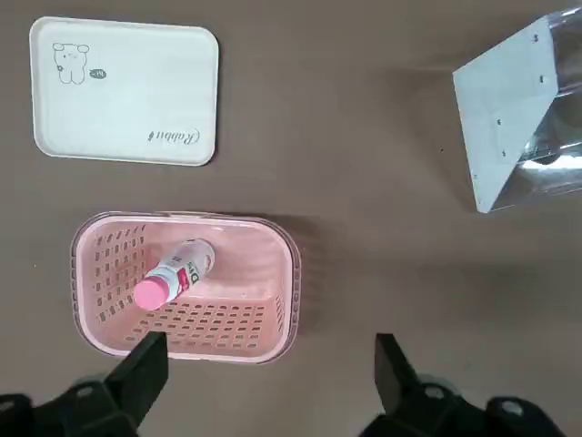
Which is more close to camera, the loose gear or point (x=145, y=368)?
I don't see a loose gear.

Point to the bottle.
(x=173, y=274)

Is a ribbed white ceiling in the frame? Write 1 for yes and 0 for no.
0

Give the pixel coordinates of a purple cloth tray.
I don't see a purple cloth tray.

